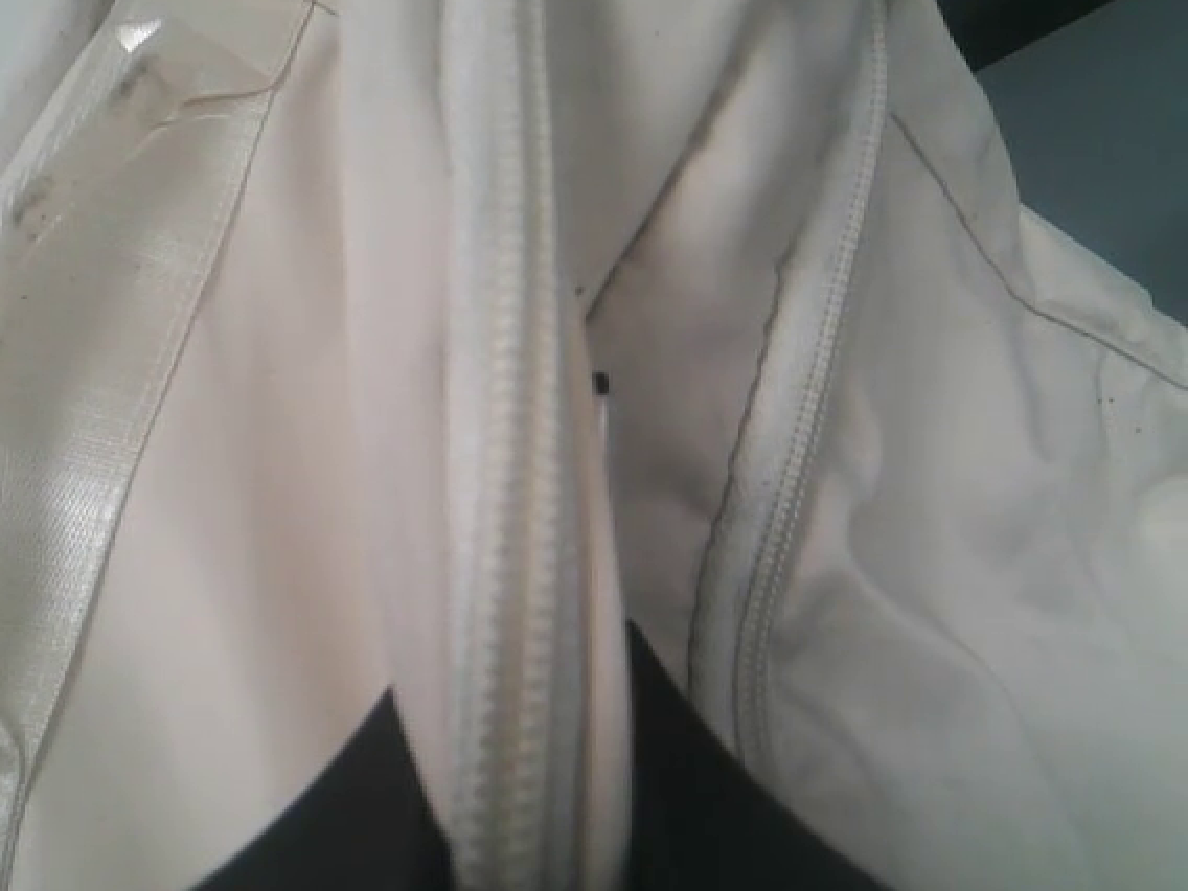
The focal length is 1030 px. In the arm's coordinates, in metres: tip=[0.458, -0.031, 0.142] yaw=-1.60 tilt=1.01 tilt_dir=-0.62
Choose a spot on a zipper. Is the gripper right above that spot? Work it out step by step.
Zipper: at (521, 490)
Going straight down, the gripper lands at: (195, 756)
Gap right in the image ≈ -0.025 m (measured in the arm's xy plane; from this camera angle, the point appears right of the landing spot)
Gap up in the image ≈ 0.011 m
Image right, in the arm's axes = (cos(yaw), sin(yaw)) = (cos(-1.60), sin(-1.60)) = (-0.029, -1.000)
Image up, in the arm's axes = (-sin(yaw), cos(yaw)) = (1.000, -0.029)
Move = gap right × image right + gap up × image up = -0.025 × (-0.029, -1.000) + 0.011 × (1.000, -0.029) = (0.012, 0.025) m
Target = tip + move = (0.458, -0.031) + (0.012, 0.025) = (0.470, -0.006) m
Distance to move = √(0.012² + 0.025²) = 0.028 m
Lined up (within 0.02 m)? 0.028 ≥ 0.02, so no
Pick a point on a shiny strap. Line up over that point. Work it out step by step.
Shiny strap: at (36, 490)
Going straight down, the gripper lands at: (195, 756)
Gap right in the image ≈ -0.029 m
Gap up in the image ≈ 0.045 m
Image right, in the arm's axes = (cos(yaw), sin(yaw)) = (cos(-1.60), sin(-1.60)) = (-0.029, -1.000)
Image up, in the arm's axes = (-sin(yaw), cos(yaw)) = (1.000, -0.029)
Move = gap right × image right + gap up × image up = -0.029 × (-0.029, -1.000) + 0.045 × (1.000, -0.029) = (0.046, 0.028) m
Target = tip + move = (0.458, -0.031) + (0.046, 0.028) = (0.504, -0.003) m
Distance to move = √(0.046² + 0.028²) = 0.054 m
Lined up before the move (within 0.02 m)? 0.054 ≥ 0.02, so no
